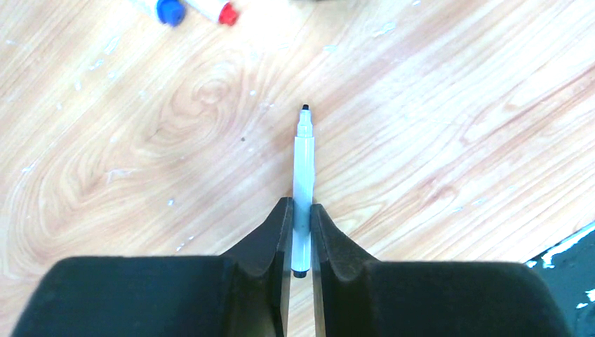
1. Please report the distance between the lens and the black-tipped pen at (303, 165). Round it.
6 in.
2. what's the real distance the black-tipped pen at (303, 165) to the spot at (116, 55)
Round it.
4 in.
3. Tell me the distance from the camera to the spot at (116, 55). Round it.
5 in.
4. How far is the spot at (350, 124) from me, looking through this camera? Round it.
6 in.
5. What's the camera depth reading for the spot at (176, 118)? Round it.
6 in.
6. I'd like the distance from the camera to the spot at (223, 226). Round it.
6 in.
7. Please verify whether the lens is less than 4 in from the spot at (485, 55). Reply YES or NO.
NO.
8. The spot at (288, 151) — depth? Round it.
6 in.
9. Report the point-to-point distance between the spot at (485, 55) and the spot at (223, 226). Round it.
6 in.
